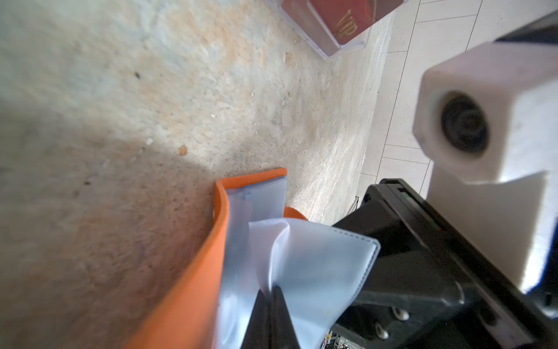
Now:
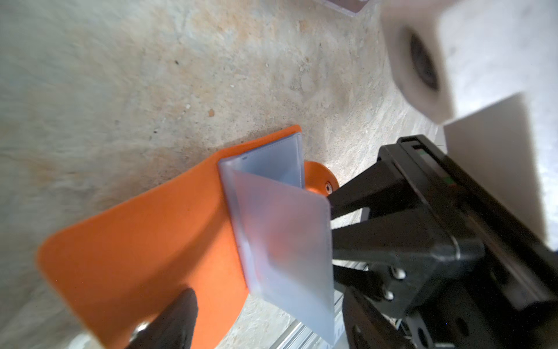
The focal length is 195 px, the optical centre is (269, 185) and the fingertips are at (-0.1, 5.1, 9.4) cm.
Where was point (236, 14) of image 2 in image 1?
[225, 27]
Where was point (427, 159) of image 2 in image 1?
[412, 202]
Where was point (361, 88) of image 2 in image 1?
[325, 126]
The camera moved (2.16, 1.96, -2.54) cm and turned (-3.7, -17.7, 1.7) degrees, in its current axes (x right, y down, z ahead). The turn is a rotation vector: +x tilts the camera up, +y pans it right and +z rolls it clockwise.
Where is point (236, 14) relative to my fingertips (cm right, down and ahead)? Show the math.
In image 1: (225, 27)
Lens distortion: small
With the camera's turn undone = (225, 27) rotated by (3.7, 17.7, -1.7) degrees = (280, 10)
Parallax in x = 280 - 236 = 44 px
Pixels from centre = 280 - 269 = 11 px
Depth = (focal length * move right - pixels from centre * move ahead) / parallax = (195 * 2.16 - 11 * (-2.54)) / 44 = (421.2 - (-27.94)) / 44 = 449.14 / 44 = 10.2 cm
Right of the camera ~ -1.7 cm
Down from the camera ~ -8.4 cm
Offset = (right, down, depth) - fingertips = (-1.7, -8.4, 10.2) - (-0.1, 5.1, 9.4) = (-1.6, -13.5, 0.8) cm
Between the fingers? no
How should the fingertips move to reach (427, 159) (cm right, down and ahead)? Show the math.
In image 1: (412, 202)
Lens distortion: small
With the camera's turn undone = (412, 202) rotated by (3.7, 17.7, -1.7) degrees = (536, 186)
Parallax in x = 536 - 427 = 109 px
Pixels from centre = 536 - 269 = 267 px
Depth = (focal length * move right - pixels from centre * move ahead) / parallax = (195 * 2.16 - 267 * (-2.54)) / 109 = (421.2 - (-678.18)) / 109 = 1099.38 / 109 = 10.1 cm
Right of the camera = (x - centre x) * depth / focal length = (427 - 269) * 10.1 / 195 = 8.2 cm
Down from the camera = (y - centre y) * depth / focal length = (159 - 185) * 10.1 / 195 = -1.3 cm
Offset = (right, down, depth) - fingertips = (8.2, -1.3, 10.1) - (-0.1, 5.1, 9.4) = (8.3, -6.4, 0.7) cm
Between the fingers? no
